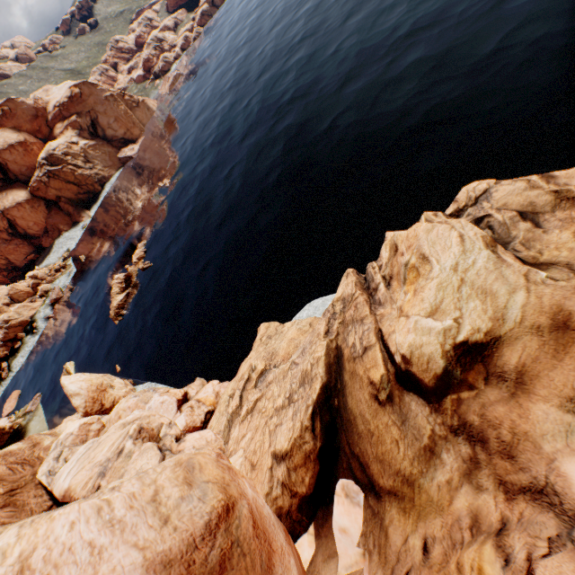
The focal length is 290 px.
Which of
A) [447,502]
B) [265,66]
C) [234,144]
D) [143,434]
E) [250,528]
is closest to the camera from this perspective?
[250,528]

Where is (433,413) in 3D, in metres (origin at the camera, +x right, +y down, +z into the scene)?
(4.51, 3.90, 8.89)

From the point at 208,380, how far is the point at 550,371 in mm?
32086

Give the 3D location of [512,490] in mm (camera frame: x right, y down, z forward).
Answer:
(5284, 4778, 6750)

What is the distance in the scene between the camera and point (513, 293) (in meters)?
8.05

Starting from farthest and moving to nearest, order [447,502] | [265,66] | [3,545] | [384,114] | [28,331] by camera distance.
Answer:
1. [28,331]
2. [265,66]
3. [384,114]
4. [447,502]
5. [3,545]

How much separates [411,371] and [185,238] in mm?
47920

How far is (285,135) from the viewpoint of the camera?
155 feet

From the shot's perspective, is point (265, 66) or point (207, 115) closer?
point (265, 66)

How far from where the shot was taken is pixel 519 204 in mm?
12117

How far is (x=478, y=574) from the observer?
6145 millimetres

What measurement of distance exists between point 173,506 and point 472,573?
6733 millimetres

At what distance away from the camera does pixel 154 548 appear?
3928 mm

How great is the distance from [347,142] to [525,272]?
117ft

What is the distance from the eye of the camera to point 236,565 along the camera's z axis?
4391 mm

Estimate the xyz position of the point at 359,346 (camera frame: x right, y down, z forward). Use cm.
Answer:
(295, 240, 1172)

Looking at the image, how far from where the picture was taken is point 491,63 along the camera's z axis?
102 feet

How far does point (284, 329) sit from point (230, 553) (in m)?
24.9

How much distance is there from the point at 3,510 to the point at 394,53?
210 ft

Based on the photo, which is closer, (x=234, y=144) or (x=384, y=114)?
(x=384, y=114)

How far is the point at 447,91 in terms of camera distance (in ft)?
107

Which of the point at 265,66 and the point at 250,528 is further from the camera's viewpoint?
the point at 265,66

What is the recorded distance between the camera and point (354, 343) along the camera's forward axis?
12195mm
